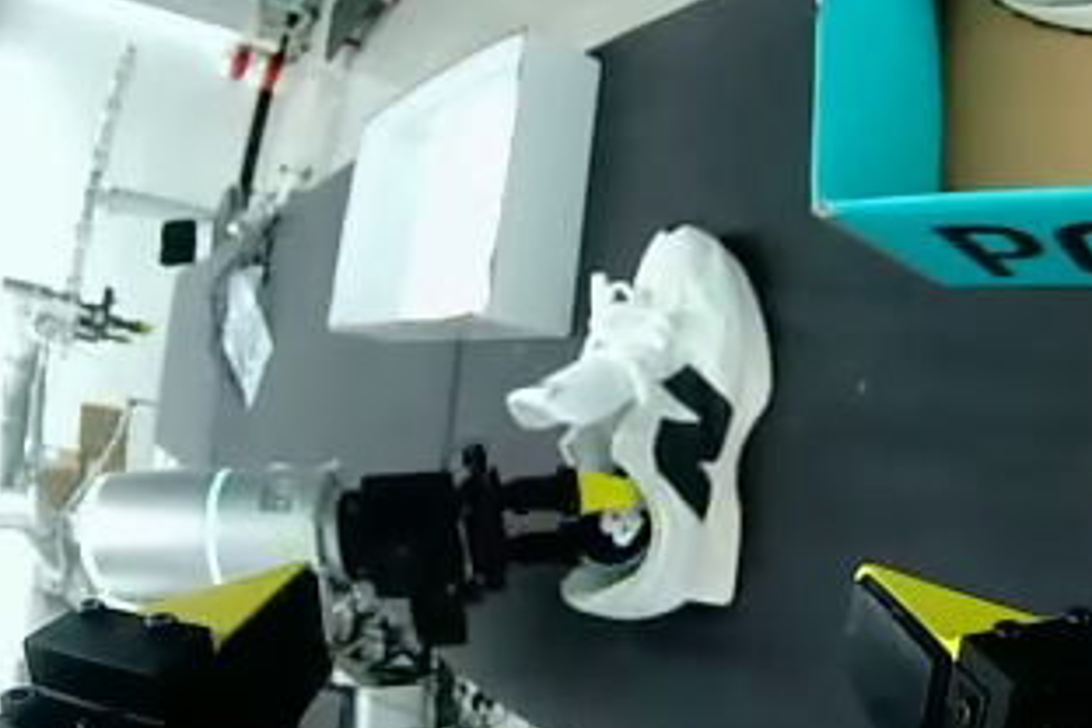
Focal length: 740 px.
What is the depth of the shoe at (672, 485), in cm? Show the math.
Physical span ~ 23.9 cm
Opposite edges: (614, 286), (705, 599)
Span in pixels = sqrt((705 - 614)**2 + (599 - 286)**2) = 326 px
Depth = focal length * physical span / span in pixels = 740 * 23.9 / 326 = 54.3 cm
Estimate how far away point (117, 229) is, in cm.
392.8
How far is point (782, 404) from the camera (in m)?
0.517
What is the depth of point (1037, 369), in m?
0.379
